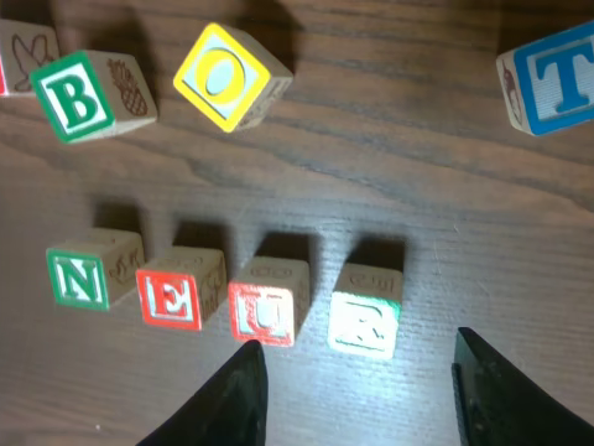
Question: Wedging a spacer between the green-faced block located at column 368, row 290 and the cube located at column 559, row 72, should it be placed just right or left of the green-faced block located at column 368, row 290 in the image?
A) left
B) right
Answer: B

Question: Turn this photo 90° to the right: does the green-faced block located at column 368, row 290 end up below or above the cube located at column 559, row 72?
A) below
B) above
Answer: B

